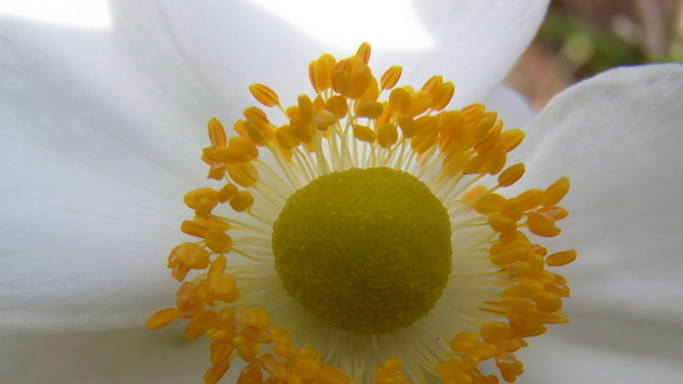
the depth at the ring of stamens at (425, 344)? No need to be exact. 7 cm
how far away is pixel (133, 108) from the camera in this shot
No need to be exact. 7 cm
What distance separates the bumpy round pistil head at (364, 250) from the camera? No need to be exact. 7 cm
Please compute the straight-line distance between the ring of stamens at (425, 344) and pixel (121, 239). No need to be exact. 2 cm
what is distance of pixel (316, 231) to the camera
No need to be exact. 7 cm
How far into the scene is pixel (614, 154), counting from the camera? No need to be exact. 7 cm
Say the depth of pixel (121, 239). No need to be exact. 7 cm
